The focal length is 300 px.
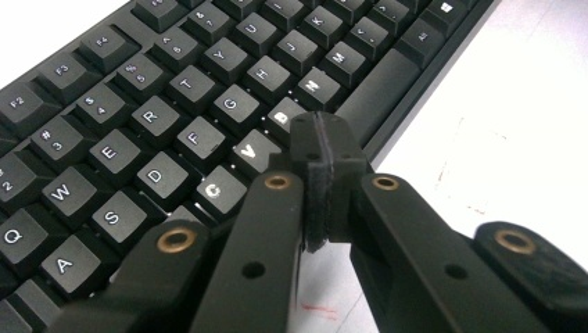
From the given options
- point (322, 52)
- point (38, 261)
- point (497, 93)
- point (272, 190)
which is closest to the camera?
point (272, 190)

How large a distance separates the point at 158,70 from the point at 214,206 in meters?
0.06

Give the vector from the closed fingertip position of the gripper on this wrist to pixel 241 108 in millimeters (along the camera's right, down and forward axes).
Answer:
(-25, -17, 8)

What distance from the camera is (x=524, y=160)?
0.14 metres

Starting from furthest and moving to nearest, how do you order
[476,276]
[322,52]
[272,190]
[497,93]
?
1. [497,93]
2. [322,52]
3. [272,190]
4. [476,276]

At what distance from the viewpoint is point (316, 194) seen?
8.2 cm

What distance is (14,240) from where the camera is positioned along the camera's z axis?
0.09 metres

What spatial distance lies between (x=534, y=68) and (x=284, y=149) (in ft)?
0.48

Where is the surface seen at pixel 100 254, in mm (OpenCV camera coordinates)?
(-62, 28, 95)

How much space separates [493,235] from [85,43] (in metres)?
0.15

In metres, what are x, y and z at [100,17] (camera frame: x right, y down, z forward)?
(-0.099, -0.076, 0.153)

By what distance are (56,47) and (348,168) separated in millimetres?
156

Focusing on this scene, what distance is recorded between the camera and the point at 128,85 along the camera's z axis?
117 mm

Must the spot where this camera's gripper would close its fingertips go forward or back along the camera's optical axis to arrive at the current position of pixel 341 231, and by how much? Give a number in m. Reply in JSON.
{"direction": "back", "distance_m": 0.022}

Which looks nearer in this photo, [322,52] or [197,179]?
[197,179]

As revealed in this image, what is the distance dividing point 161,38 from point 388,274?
0.402 ft

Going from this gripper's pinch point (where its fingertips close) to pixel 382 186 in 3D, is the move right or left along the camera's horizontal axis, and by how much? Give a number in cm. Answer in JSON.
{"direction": "right", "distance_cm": 1.7}

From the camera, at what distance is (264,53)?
0.13 m

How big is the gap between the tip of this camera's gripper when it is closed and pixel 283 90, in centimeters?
3.1

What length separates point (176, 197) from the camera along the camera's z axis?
10.5 cm

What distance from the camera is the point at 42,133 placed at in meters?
0.11

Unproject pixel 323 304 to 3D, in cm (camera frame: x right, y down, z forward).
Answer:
(1.1, 5.1, 11.2)

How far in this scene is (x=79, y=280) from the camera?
9.2 centimetres

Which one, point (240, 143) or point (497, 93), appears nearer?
point (240, 143)

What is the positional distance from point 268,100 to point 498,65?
5.03 inches

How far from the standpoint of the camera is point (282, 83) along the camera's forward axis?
4.77 inches

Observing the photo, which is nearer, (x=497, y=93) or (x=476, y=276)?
(x=476, y=276)
